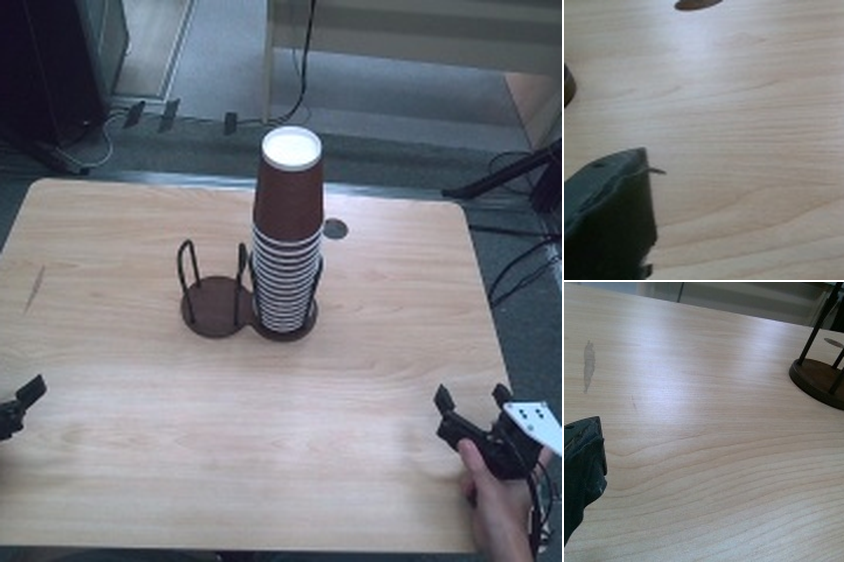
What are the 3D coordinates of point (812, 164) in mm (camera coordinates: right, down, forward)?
(51, 11, 200)

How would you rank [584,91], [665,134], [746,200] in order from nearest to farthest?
[746,200], [665,134], [584,91]

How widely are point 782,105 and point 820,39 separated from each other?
86 mm

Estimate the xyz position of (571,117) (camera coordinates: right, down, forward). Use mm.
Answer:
(-79, -14, 297)

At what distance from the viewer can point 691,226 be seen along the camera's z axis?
19.0cm

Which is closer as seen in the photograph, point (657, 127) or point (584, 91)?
point (657, 127)

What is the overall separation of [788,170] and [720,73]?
11.6 cm

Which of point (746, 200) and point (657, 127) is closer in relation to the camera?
point (746, 200)

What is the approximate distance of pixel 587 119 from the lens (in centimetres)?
29.1

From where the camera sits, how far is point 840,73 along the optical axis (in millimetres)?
259

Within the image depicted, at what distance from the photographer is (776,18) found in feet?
1.150

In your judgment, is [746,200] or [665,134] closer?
[746,200]

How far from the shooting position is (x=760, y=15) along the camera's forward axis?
0.366m

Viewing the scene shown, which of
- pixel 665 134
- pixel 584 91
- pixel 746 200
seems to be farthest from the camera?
pixel 584 91

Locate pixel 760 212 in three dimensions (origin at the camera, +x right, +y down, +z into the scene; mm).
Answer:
(24, 31, 185)

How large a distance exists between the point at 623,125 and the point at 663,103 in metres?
0.028

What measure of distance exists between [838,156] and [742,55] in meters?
0.137

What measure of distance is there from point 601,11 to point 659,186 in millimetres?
303

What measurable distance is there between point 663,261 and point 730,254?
2.7cm

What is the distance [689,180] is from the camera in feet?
0.706

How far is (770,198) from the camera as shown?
0.190 meters

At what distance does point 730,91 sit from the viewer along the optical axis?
0.275 metres

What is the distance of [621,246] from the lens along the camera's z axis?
0.274ft
